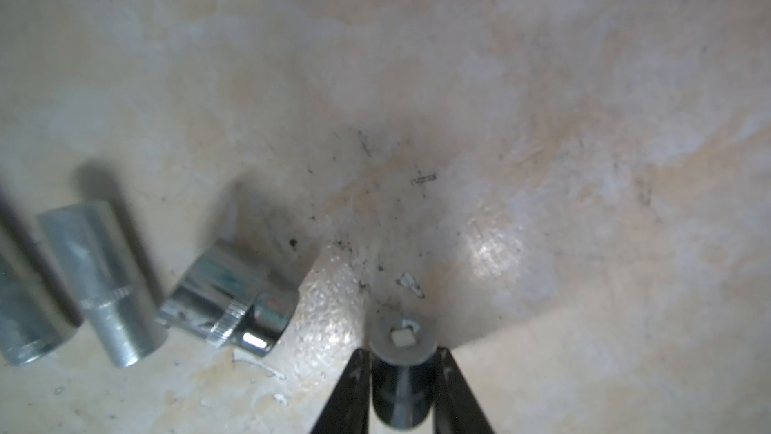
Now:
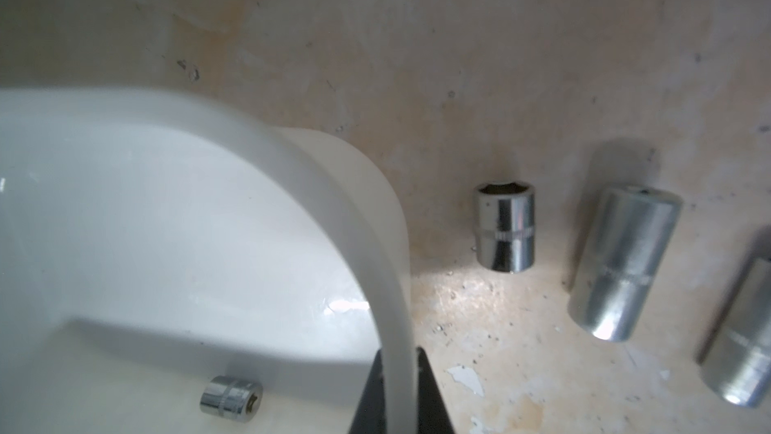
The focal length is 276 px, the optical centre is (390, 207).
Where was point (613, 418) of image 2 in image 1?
[73, 413]
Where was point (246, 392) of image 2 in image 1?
out of view
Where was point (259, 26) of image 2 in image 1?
out of view
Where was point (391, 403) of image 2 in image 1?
moved
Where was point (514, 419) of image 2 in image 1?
out of view
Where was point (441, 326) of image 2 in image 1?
out of view
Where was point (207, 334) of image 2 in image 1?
out of view
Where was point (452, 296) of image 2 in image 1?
out of view
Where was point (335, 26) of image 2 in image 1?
out of view
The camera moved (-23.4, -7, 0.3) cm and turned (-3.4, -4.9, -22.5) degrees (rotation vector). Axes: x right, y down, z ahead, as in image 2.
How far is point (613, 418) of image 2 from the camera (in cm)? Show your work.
Same point in image 1: (73, 413)
Lens distortion: small, but non-square pixels can throw off triangulation
Depth ≈ 12.1 cm
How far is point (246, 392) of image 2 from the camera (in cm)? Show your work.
Same point in image 1: out of view, so can't triangulate
Depth ≈ 14.2 cm
